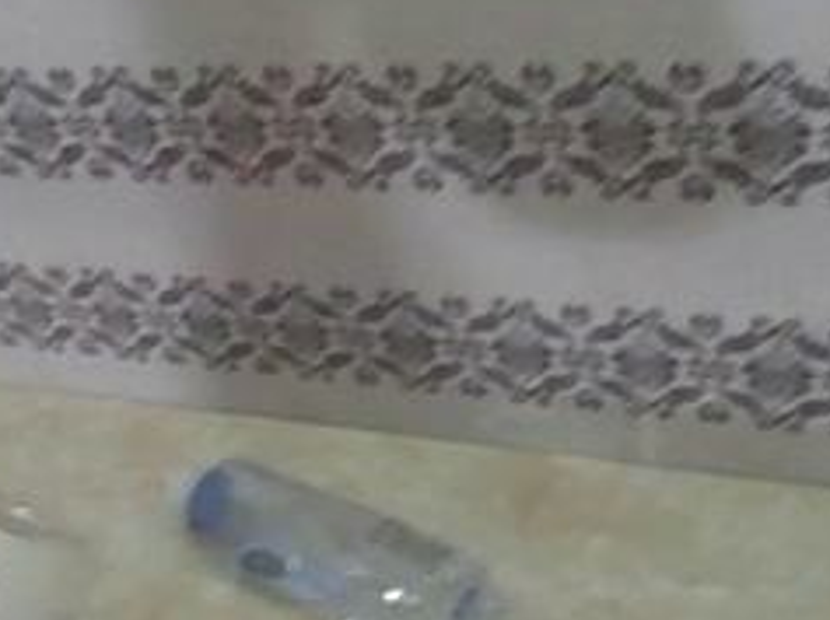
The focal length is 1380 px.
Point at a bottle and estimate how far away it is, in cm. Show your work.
Location: (299, 544)
Edges: (309, 611), (356, 506)
Span in the image = sqrt((356 - 309)^2 + (611 - 506)^2) = 115 px
True span: about 5.9 cm
Depth = focal length * true span / span in the image = 1380 * 5.9 / 115 = 70.8 cm
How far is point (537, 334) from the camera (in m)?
0.669
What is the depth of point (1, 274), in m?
0.811
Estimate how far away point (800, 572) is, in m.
0.626
